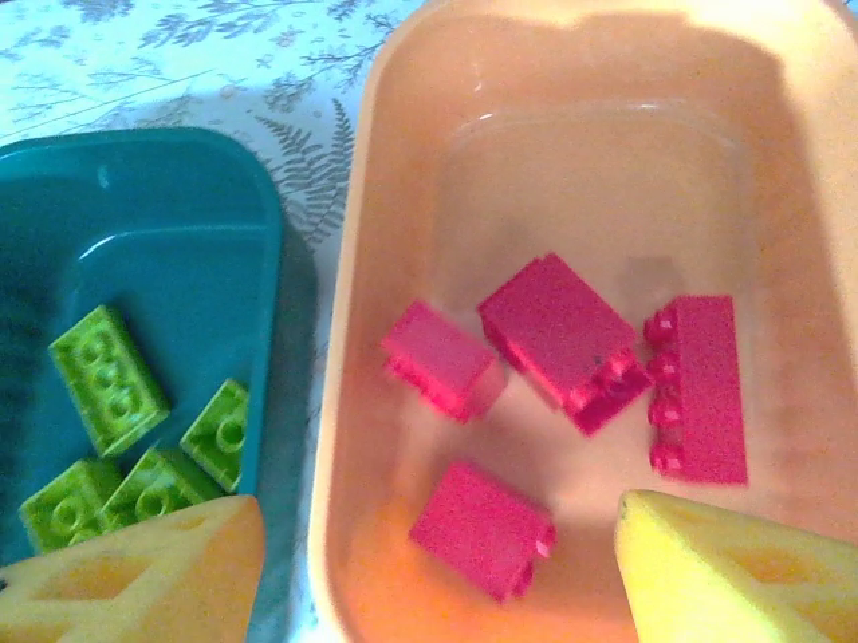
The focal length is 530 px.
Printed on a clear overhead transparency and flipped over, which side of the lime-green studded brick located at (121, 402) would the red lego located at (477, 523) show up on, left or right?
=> Left
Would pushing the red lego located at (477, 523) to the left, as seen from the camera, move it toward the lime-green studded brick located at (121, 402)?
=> Yes
